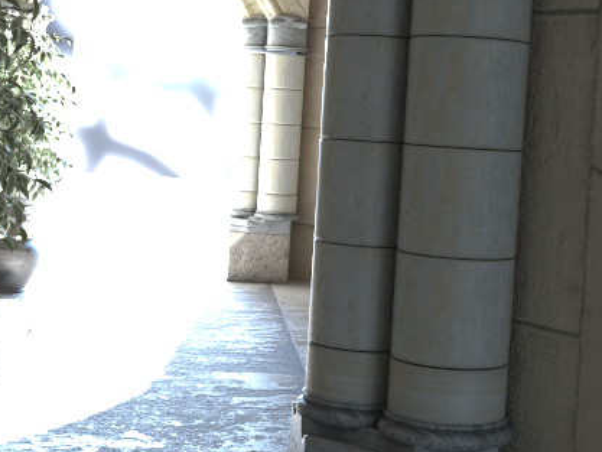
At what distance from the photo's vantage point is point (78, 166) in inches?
402

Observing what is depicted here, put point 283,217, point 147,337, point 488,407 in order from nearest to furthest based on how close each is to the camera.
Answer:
point 488,407, point 147,337, point 283,217

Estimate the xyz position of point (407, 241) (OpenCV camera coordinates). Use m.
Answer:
(0.23, 0.03, 2.73)

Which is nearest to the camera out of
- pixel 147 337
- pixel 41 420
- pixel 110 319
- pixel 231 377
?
pixel 41 420

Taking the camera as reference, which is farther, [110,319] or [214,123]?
[214,123]

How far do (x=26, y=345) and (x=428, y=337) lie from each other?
352cm

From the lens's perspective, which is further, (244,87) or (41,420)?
(244,87)

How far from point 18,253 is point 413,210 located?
196 inches

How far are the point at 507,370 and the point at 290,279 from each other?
6.02 meters

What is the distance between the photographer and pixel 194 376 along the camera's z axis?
212 inches

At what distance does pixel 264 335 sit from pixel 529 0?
3972 millimetres

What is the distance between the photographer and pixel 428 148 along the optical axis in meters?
2.68

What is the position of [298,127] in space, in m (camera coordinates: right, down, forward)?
(-0.02, -0.65, 8.47)

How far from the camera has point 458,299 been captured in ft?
8.77

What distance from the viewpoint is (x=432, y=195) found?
2676mm

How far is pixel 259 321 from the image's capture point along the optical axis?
22.7 ft

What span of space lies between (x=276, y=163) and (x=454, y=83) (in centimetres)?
581

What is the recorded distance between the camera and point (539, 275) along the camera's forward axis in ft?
9.07

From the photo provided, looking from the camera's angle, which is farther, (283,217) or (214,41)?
(214,41)

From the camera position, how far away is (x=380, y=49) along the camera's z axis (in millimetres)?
2780

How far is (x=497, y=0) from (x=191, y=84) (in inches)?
304

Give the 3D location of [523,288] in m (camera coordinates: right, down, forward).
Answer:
(0.49, 0.14, 2.81)

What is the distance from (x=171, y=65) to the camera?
10197 millimetres
